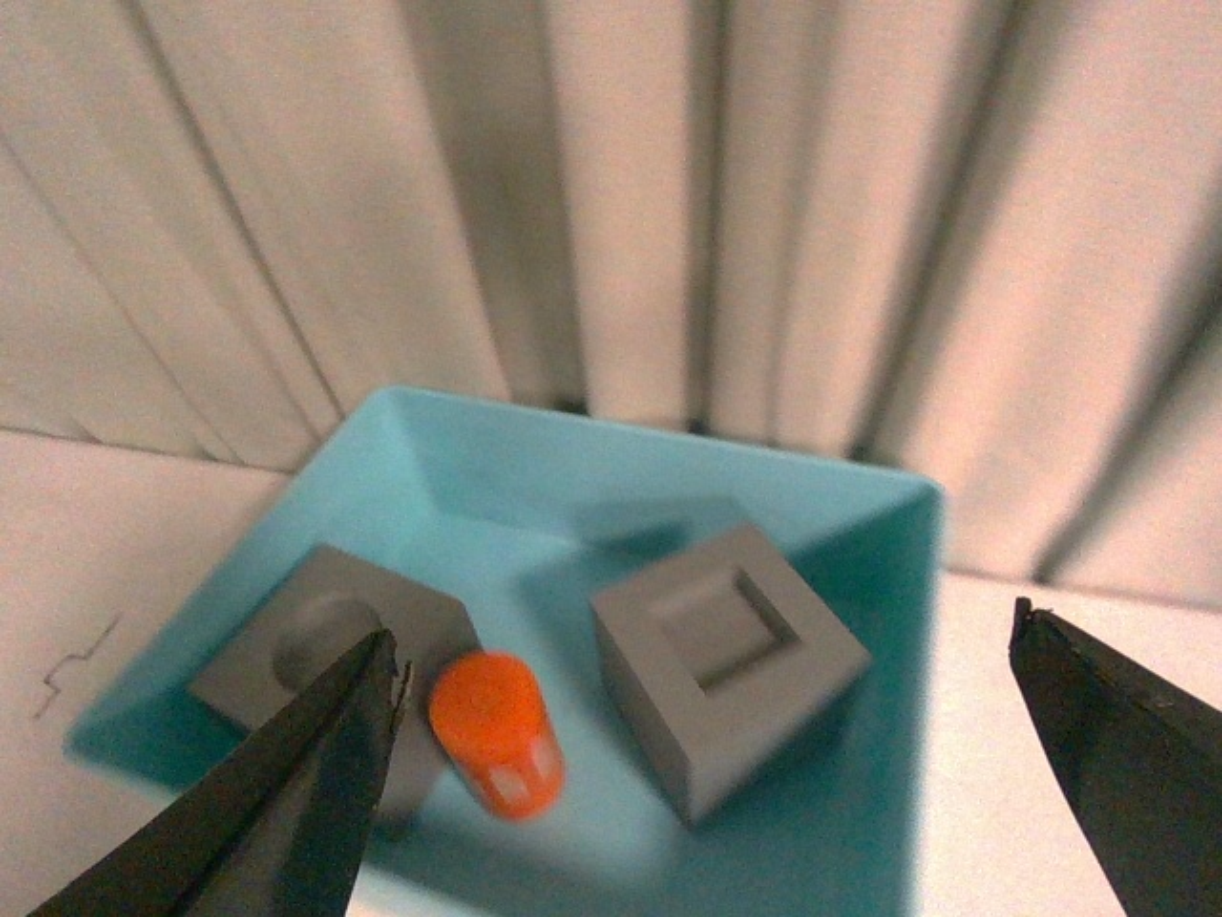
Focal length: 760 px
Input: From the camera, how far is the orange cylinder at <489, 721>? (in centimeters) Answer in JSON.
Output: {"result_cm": 29.9}
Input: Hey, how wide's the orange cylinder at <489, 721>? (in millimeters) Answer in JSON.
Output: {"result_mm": 40}
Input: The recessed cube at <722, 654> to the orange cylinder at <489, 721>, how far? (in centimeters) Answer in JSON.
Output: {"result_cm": 9.9}
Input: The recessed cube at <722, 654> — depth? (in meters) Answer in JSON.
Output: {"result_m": 0.318}
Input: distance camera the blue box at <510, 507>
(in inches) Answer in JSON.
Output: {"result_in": 18.4}
